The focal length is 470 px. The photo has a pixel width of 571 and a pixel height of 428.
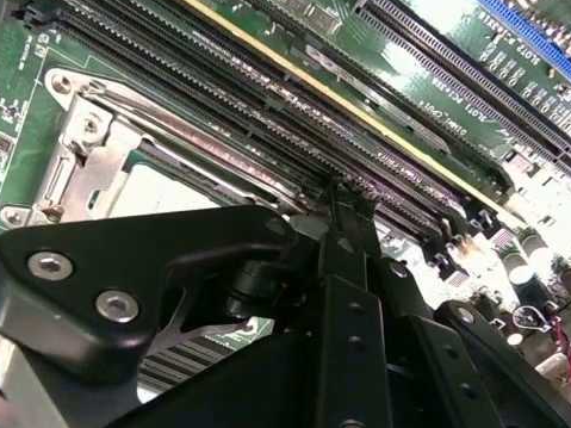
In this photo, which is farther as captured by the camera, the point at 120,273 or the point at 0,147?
the point at 0,147

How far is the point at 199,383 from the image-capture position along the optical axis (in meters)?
0.071

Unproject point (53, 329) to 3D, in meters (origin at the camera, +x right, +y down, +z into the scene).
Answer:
(-0.034, 0.017, 0.069)

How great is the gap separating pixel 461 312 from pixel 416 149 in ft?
0.154

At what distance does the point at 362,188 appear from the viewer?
15.6 cm

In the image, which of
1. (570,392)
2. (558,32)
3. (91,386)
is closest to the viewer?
(91,386)

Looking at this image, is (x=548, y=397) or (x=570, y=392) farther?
(x=570, y=392)

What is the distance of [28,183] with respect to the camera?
6.38 inches

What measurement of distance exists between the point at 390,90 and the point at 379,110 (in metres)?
0.010

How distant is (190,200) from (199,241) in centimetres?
5.9

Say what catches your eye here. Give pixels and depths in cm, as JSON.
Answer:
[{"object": "cover", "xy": [88, 150], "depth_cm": 14.9}, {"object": "cpu", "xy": [161, 186], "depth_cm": 15.2}]

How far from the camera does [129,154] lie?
0.148m

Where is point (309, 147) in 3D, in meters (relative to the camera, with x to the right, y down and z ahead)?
(0.008, -0.021, 0.148)

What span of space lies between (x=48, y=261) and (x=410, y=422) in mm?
66

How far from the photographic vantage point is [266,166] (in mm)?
152

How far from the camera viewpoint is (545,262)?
160 millimetres

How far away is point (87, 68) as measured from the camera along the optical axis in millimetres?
140

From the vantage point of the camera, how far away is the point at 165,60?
0.441 feet
